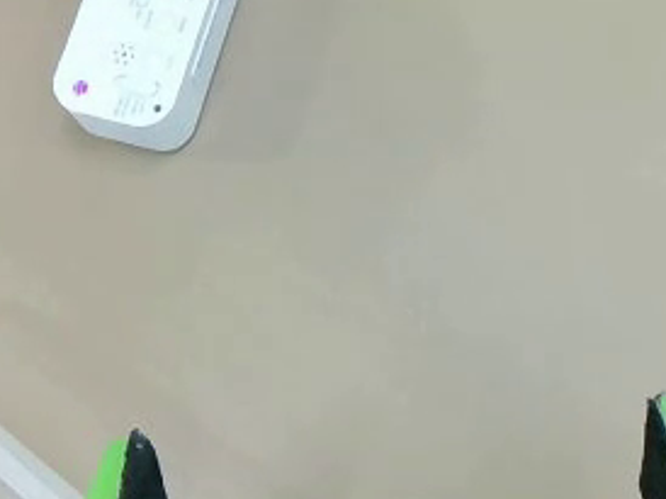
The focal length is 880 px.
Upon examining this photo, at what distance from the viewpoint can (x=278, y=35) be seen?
0.483 m

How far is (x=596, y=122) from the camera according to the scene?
46.0cm

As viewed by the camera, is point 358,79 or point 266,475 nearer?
point 266,475

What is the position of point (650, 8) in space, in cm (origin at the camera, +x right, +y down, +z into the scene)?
(18.2, -13.6, 46.8)

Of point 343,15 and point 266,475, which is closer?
point 266,475

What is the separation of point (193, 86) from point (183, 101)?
0.014 metres

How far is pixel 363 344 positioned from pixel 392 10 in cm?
18.5

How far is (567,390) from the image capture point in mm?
438

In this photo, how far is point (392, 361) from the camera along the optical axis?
1.471 ft

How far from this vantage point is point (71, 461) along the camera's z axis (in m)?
0.452

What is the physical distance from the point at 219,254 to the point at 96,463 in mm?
131

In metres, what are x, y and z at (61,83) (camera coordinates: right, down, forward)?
(-0.141, -0.085, 0.438)

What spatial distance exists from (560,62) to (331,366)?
0.206 m

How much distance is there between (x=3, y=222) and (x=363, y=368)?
0.218 m

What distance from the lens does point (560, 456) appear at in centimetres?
43.3

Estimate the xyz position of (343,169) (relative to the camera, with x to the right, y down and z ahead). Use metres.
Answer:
(0.006, -0.043, 0.467)

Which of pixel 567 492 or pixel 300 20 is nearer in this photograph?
pixel 567 492

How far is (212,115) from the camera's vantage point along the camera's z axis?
47.8 centimetres

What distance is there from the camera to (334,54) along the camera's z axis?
18.83 inches

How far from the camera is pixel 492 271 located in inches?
17.78

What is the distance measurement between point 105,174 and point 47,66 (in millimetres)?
78
